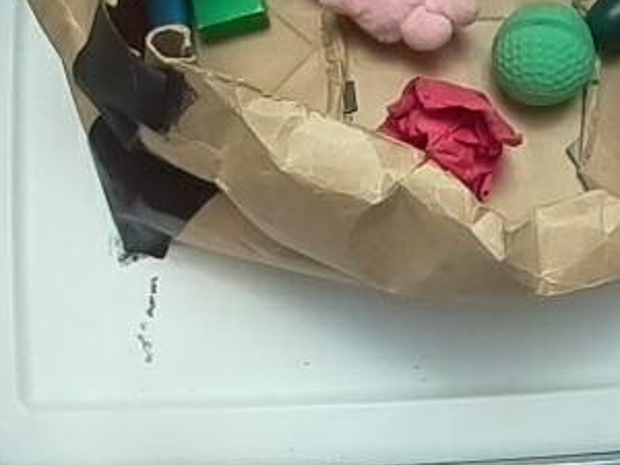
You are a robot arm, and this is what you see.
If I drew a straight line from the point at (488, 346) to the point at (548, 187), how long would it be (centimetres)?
around 7.2cm
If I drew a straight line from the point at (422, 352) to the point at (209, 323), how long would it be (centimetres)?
around 8.9cm
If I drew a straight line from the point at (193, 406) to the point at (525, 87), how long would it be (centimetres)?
around 18.6cm
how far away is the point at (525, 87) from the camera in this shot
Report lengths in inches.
around 10.5in
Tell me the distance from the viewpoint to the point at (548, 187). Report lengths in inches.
around 11.2in
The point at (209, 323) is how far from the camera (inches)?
around 11.3in
